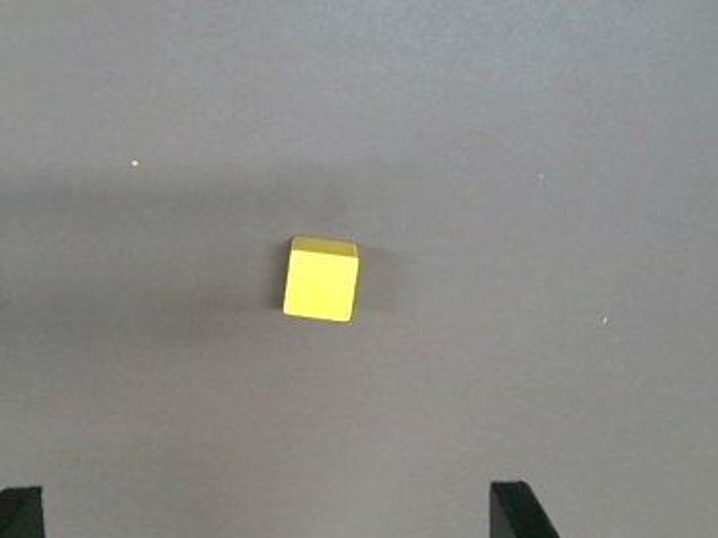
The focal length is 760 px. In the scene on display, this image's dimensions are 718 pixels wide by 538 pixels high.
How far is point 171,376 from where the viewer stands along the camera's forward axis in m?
0.613

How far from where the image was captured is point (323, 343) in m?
0.612

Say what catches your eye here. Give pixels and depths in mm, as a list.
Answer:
- block (323, 280): 543 mm

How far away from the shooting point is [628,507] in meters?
0.659

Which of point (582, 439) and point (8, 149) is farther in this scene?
point (582, 439)

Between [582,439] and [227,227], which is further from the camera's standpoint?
[582,439]

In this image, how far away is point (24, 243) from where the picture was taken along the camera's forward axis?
58.1 cm

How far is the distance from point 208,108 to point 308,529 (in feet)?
1.180

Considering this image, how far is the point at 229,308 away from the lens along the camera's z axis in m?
0.602

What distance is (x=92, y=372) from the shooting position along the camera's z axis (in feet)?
2.000

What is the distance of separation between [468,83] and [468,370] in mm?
228

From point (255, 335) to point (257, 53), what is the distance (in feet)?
0.723

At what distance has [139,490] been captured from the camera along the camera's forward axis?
25.07 inches

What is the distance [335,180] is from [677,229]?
27.0 centimetres

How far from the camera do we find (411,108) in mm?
569

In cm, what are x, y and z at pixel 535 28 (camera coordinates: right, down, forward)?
(13.0, -17.9, 55.8)

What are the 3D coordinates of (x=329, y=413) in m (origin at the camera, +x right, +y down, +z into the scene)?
(-0.025, 0.118, 0.627)
